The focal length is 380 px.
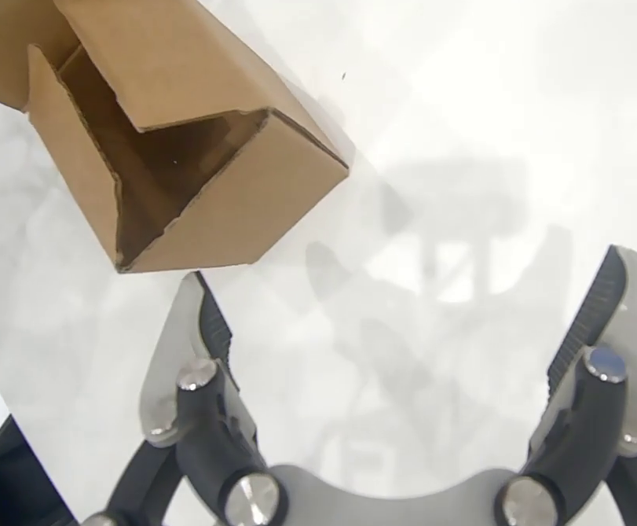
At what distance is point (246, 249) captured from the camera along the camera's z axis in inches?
7.58

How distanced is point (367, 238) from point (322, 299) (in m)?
0.041

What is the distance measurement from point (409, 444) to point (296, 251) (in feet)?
0.379

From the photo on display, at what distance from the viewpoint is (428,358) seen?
182 mm

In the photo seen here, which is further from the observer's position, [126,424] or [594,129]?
[126,424]

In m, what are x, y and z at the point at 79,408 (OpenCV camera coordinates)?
(-0.157, 0.096, 0.271)

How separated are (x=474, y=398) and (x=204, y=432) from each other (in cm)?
14.2

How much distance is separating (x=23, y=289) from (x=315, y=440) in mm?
232

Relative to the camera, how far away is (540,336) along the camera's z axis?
16.2 cm

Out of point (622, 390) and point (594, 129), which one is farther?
point (594, 129)

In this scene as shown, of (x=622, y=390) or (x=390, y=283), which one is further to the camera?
(x=390, y=283)

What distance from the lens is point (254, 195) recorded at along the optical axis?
155 millimetres

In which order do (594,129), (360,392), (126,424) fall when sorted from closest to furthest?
(594,129), (360,392), (126,424)

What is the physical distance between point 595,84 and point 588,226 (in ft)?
0.214

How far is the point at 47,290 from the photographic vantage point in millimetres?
277

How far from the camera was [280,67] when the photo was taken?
20.7cm

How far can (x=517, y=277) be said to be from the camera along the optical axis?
165 mm

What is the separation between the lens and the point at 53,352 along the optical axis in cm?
27.8

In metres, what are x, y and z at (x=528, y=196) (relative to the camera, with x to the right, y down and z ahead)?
(0.099, -0.031, 0.162)

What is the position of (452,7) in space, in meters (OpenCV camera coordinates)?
(0.066, -0.127, 0.171)

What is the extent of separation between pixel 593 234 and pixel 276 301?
0.161 metres

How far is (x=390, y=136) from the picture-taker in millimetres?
185

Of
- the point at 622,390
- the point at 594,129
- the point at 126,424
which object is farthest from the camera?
the point at 126,424
